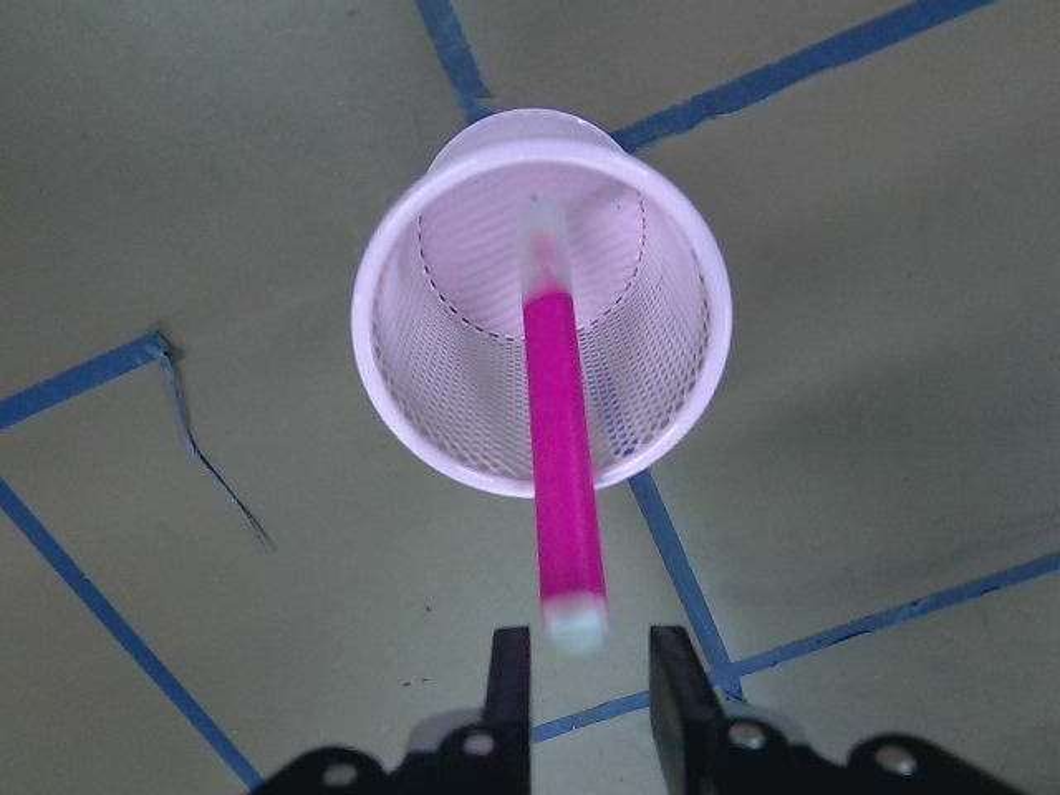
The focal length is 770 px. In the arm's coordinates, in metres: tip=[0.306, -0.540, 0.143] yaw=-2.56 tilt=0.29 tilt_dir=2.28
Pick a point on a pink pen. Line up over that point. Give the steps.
Pink pen: pixel (565, 497)
Where the gripper would land: (587, 657)
Gap right in the image ≈ -0.002 m
Gap up in the image ≈ 0.026 m
Image right, in the arm's axes = (cos(yaw), sin(yaw)) = (cos(-2.56), sin(-2.56)) = (-0.836, -0.549)
Image up, in the arm's axes = (-sin(yaw), cos(yaw)) = (0.549, -0.836)
Move = gap right × image right + gap up × image up = -0.002 × (-0.836, -0.549) + 0.026 × (0.549, -0.836) = (0.016, -0.021) m
New position = tip + move = (0.306, -0.540) + (0.016, -0.021) = (0.322, -0.561) m
Length of the move = √(0.016² + (-0.021)²) = 0.026 m
Already lined up (within 0.02 m)? 0.026 ≥ 0.02, so no
